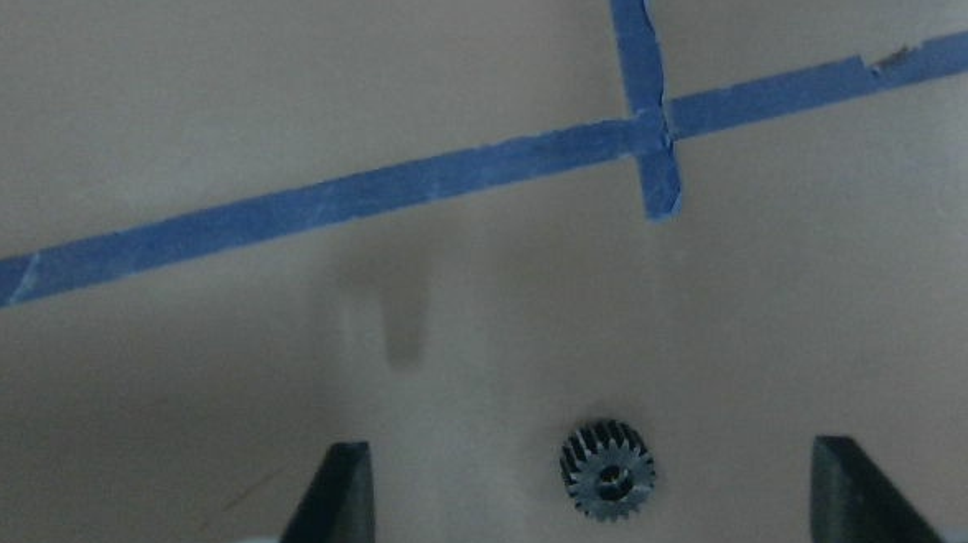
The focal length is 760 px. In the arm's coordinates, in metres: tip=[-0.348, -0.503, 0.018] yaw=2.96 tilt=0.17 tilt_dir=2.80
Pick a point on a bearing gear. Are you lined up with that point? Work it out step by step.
Bearing gear: pixel (606, 461)
Going straight down, the gripper lands at: (560, 405)
Error right in the picture ≈ 0.009 m
Error up in the picture ≈ -0.013 m
Picture right, in the arm's axes = (cos(yaw), sin(yaw)) = (cos(2.96), sin(2.96)) = (-0.984, 0.181)
Picture up, in the arm's axes = (-sin(yaw), cos(yaw)) = (-0.181, -0.984)
Move = error right × picture right + error up × picture up = 0.009 × (-0.984, 0.181) + (-0.013) × (-0.181, -0.984) = (-0.007, 0.014) m
Target = tip + move = (-0.348, -0.503) + (-0.007, 0.014) = (-0.355, -0.489) m
Length of the move = √((-0.007)² + 0.014²) = 0.016 m
Lined up (within 0.02 m)? 0.016 < 0.02, so yes
